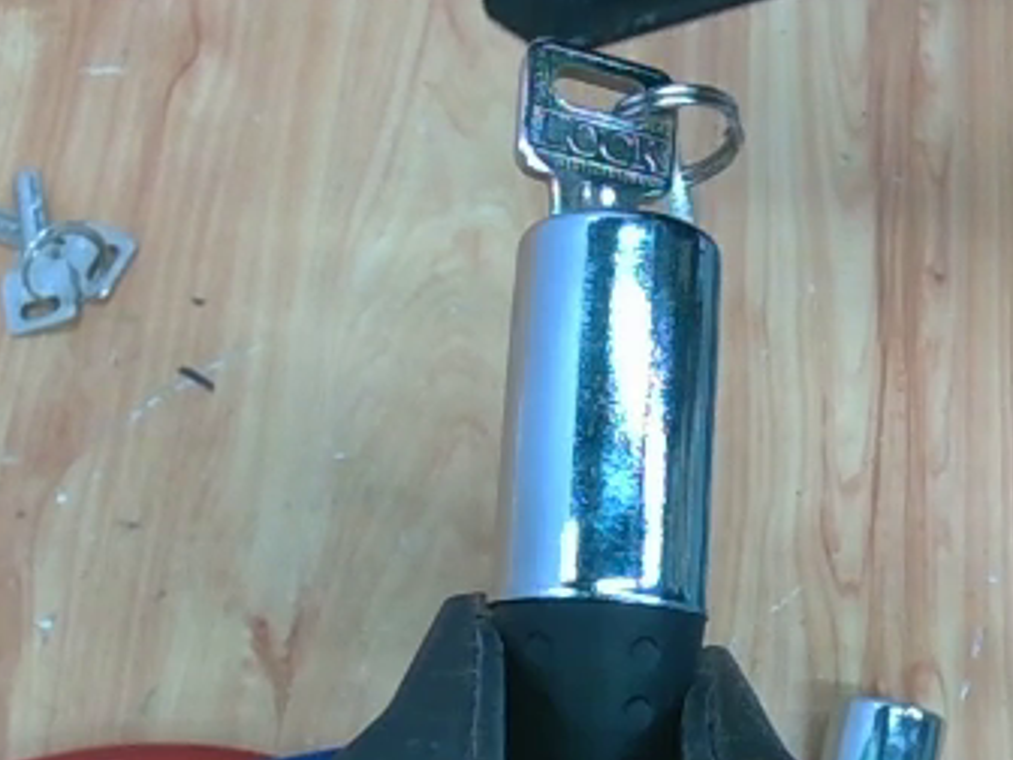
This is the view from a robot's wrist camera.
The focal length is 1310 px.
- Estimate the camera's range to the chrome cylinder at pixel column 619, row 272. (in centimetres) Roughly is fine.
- 13 centimetres
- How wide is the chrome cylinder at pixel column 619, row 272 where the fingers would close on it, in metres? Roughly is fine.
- 0.02 metres
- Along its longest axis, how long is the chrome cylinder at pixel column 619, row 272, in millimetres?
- 38 millimetres
